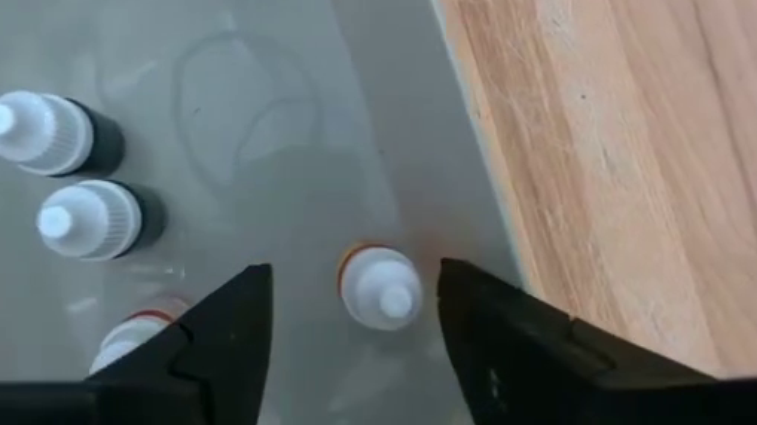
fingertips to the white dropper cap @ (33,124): left by 6 cm, up by 4 cm and back by 0 cm
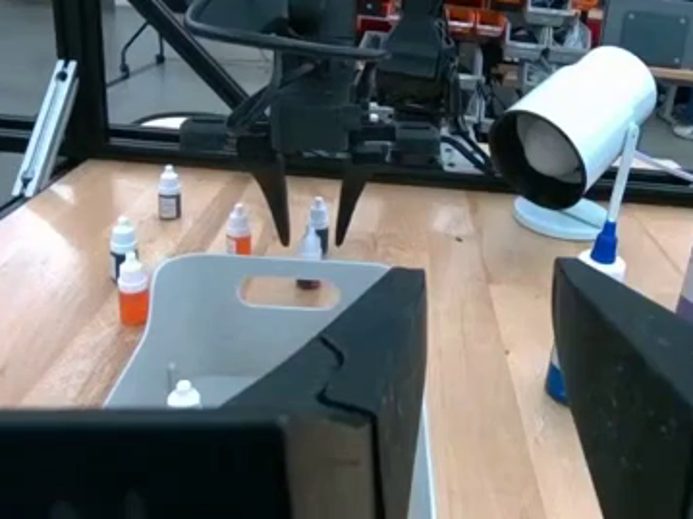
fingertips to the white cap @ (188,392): left by 13 cm, down by 15 cm and forward by 15 cm
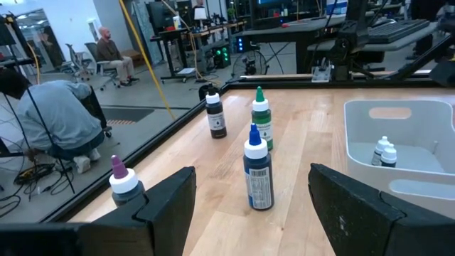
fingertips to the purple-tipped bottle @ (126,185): left by 12 cm, down by 9 cm and forward by 12 cm
